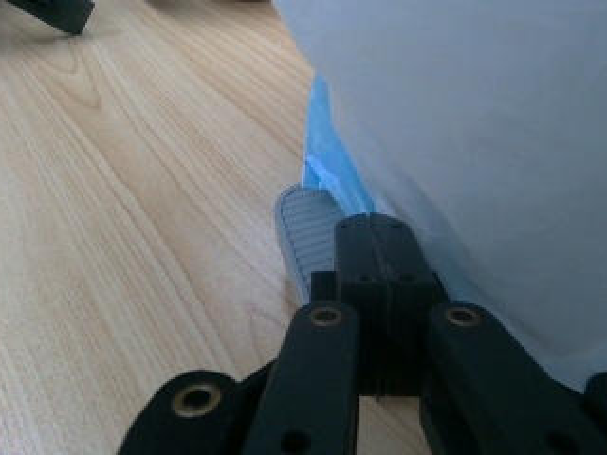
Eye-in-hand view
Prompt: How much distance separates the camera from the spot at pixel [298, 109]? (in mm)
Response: 209 millimeters

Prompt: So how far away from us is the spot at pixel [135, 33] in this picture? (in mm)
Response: 262 millimeters

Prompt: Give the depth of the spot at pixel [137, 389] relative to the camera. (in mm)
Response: 123 millimeters

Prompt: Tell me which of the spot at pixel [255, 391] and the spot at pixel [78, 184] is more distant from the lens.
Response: The spot at pixel [78, 184]

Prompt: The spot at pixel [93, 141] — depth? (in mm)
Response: 195 millimeters

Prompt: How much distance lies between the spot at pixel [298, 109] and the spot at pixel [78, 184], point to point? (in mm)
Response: 105 millimeters

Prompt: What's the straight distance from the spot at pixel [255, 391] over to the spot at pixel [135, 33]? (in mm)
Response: 264 millimeters

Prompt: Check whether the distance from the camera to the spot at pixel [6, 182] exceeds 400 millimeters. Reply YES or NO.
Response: NO

